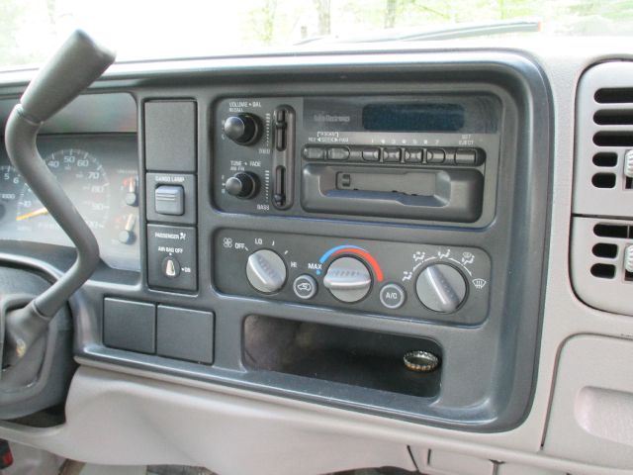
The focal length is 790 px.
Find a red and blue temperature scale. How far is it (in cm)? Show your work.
Position in the image: (353, 251)
Endpoints: (326, 250), (382, 269)
Size in pixels = sqrt((382 - 326)**2 + (269 - 250)**2) = 59 px
Real size ~ 4.9 cm
Depth = focal length * real size / size in pixels = 790 * 4.9 / 59 = 65.6 cm
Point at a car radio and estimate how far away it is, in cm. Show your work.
Position in the image: (359, 156)
Endpoints: (215, 154), (497, 158)
Size in pixels = sqrt((497 - 215)**2 + (158 - 154)**2) = 282 px
Real size ~ 23.1 cm
Depth = focal length * real size / size in pixels = 790 * 23.1 / 282 = 64.7 cm
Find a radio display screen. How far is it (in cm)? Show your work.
Position in the image: (402, 114)
Endpoints: (303, 114), (498, 114)
Size in pixels = 498 - 303 = 195 px
Real size ~ 15.6 cm
Depth = focal length * real size / size in pixels = 790 * 15.6 / 195 = 63.2 cm
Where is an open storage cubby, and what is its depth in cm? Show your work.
Position in the image: (338, 355)
Endpoints: (245, 337), (439, 373)
Size in pixels = sqrt((439 - 245)**2 + (373 - 337)**2) = 197 px
Real size ~ 18.7 cm
Depth = focal length * real size / size in pixels = 790 * 18.7 / 197 = 75.0 cm
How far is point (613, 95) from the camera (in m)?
0.570
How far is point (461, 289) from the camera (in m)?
0.631
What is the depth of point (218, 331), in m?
0.710
